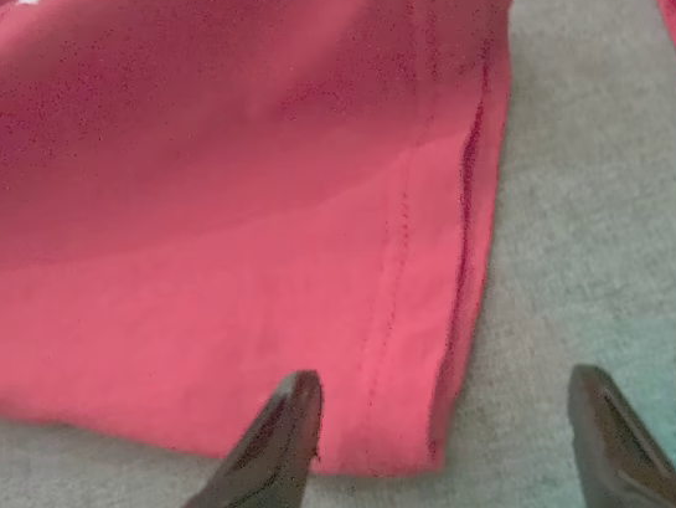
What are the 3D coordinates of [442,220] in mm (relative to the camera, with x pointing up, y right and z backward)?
(7, 22, -130)

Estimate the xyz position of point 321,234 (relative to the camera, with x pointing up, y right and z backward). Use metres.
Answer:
(0.004, -0.003, -0.143)

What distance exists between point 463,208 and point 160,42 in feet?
0.255

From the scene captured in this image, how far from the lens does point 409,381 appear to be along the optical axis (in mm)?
110

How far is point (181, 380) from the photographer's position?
0.130 metres

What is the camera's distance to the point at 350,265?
134 mm

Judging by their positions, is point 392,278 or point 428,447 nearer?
point 428,447

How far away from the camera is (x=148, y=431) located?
128mm

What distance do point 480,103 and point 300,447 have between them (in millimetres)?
92

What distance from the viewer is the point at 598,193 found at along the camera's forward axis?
0.410 feet

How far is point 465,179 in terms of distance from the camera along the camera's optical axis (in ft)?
0.452

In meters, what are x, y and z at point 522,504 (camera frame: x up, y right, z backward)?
(-0.042, 0.031, -0.095)

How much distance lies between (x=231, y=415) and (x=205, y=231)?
5.2 cm

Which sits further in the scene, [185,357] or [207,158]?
[207,158]

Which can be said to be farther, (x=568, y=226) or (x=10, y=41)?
(x=10, y=41)

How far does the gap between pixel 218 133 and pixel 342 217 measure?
38mm

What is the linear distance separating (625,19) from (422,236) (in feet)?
0.270

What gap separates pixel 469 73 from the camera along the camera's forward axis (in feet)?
0.485

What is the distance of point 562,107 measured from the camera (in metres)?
0.143

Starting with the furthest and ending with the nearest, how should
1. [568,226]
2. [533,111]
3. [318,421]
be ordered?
[533,111] → [568,226] → [318,421]

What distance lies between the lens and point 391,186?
0.142 metres

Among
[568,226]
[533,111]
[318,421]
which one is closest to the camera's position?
[318,421]

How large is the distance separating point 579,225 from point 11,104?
0.133 metres
